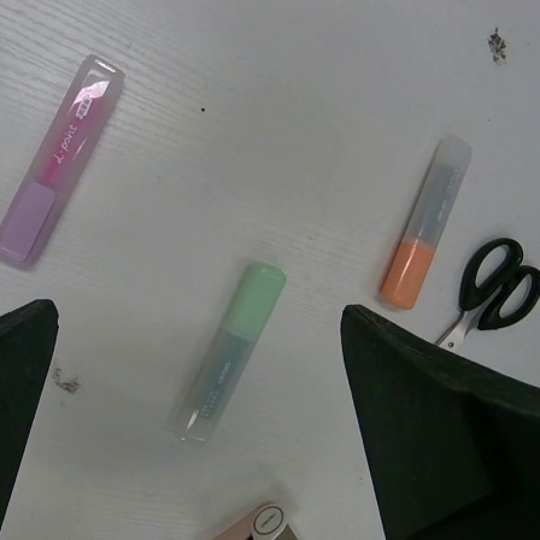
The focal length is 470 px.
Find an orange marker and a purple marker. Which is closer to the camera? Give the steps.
Orange marker: pixel (415, 253), depth ≈ 30.3 cm
Purple marker: pixel (64, 153), depth ≈ 24.3 cm
Comparison: 24.3 < 30.3
Answer: purple marker
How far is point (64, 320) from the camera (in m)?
0.265
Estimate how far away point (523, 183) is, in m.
0.337
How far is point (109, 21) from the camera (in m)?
0.252
